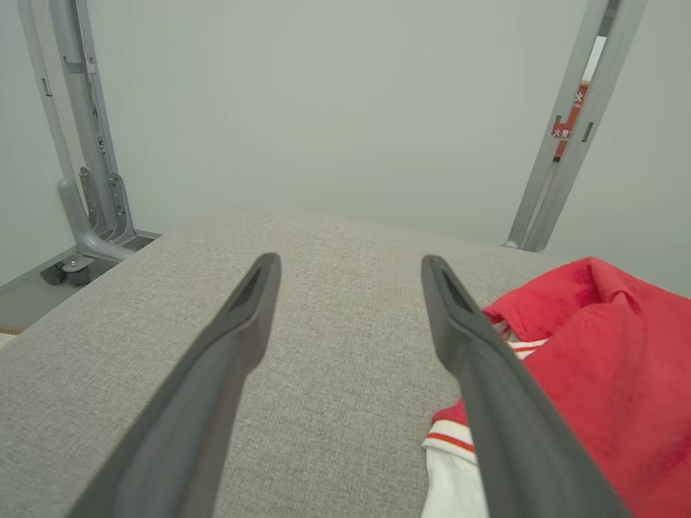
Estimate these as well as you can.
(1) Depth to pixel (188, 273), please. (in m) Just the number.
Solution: 0.340
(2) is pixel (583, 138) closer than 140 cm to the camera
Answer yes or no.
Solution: yes
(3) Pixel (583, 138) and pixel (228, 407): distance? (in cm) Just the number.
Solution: 75.5
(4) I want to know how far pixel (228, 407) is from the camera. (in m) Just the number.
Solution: 0.071
